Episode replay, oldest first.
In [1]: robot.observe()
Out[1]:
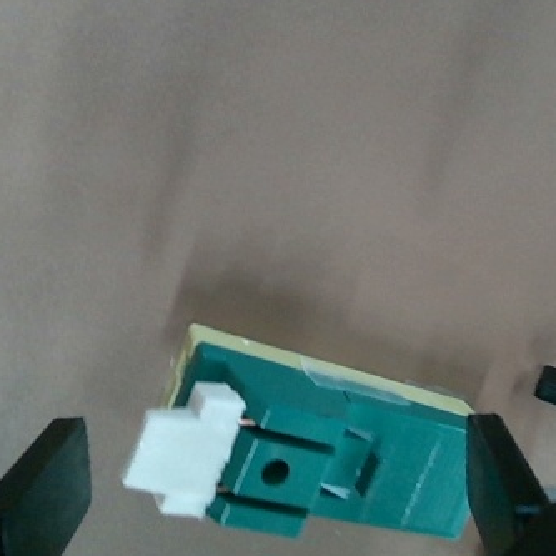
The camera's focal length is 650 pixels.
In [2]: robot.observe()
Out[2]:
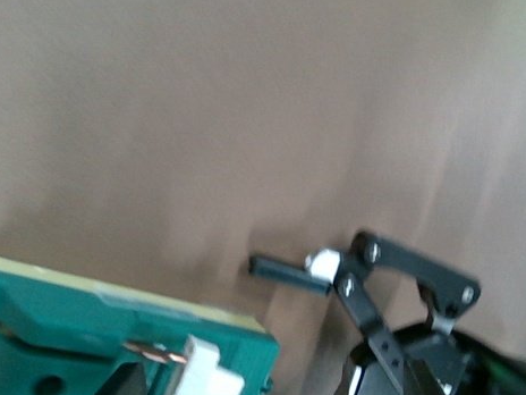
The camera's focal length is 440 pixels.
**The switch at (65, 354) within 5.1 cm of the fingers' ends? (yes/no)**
No

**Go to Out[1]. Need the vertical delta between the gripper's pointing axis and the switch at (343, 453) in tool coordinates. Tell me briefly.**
Around 3.4 cm down, I think.

